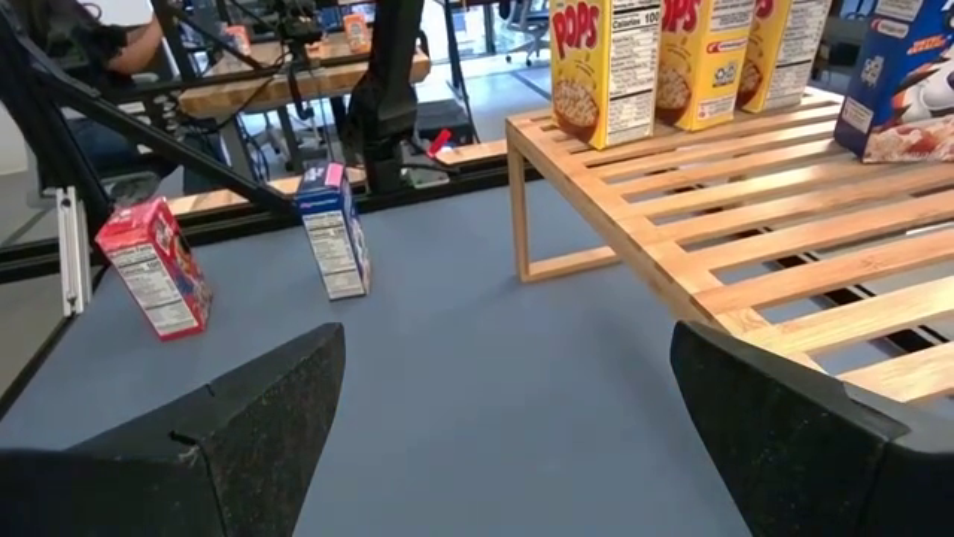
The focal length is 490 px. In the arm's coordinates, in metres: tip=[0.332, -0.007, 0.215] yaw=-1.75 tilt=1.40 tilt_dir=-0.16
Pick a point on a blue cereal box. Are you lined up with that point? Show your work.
Blue cereal box: pixel (896, 120)
Where the gripper would land, going straight down: below the image
Offset right in the image ~ 0.220 m
Offset up in the image ~ 0.182 m
Image right, in the arm's axes = (cos(yaw), sin(yaw)) = (cos(-1.75), sin(-1.75)) = (-0.178, -0.984)
Image up, in the arm's axes = (-sin(yaw), cos(yaw)) = (0.984, -0.178)
Move = offset right * image right + offset up * image up = 0.220 * (-0.178, -0.984) + 0.182 * (0.984, -0.178) = (0.140, -0.249) m
New position = tip + move = (0.332, -0.007) + (0.140, -0.249) = (0.472, -0.256) m
Length of the move = sqrt(0.140**2 + (-0.249)**2) = 0.286 m
Lined up (within 0.02 m)? 0.286 >= 0.02, so no
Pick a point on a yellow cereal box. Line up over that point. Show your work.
Yellow cereal box: pixel (604, 30)
Where the gripper would land, going straight down: below the image
Offset right in the image ~ 0.073 m
Offset up in the image ~ 0.238 m
Image right, in the arm's axes = (cos(yaw), sin(yaw)) = (cos(-1.75), sin(-1.75)) = (-0.178, -0.984)
Image up, in the arm's axes = (-sin(yaw), cos(yaw)) = (0.984, -0.178)
Move = offset right * image right + offset up * image up = 0.073 * (-0.178, -0.984) + 0.238 * (0.984, -0.178) = (0.221, -0.114) m
New position = tip + move = (0.332, -0.007) + (0.221, -0.114) = (0.553, -0.121) m
Length of the move = sqrt(0.221**2 + (-0.114)**2) = 0.249 m
Lined up to begin with (within 0.02 m)? 0.249 >= 0.02, so no
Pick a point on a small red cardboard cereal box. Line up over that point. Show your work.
Small red cardboard cereal box: pixel (140, 240)
Where the gripper would land, going straight down: below the image
Offset right in the image ~ -0.317 m
Offset up in the image ~ 0.290 m
Image right, in the arm's axes = (cos(yaw), sin(yaw)) = (cos(-1.75), sin(-1.75)) = (-0.178, -0.984)
Image up, in the arm's axes = (-sin(yaw), cos(yaw)) = (0.984, -0.178)
Move = offset right * image right + offset up * image up = -0.317 * (-0.178, -0.984) + 0.290 * (0.984, -0.178) = (0.342, 0.260) m
New position = tip + move = (0.332, -0.007) + (0.342, 0.260) = (0.674, 0.253) m
Length of the move = sqrt(0.342**2 + 0.260**2) = 0.430 m
Lined up to begin with (within 0.02 m)? 0.430 >= 0.02, so no
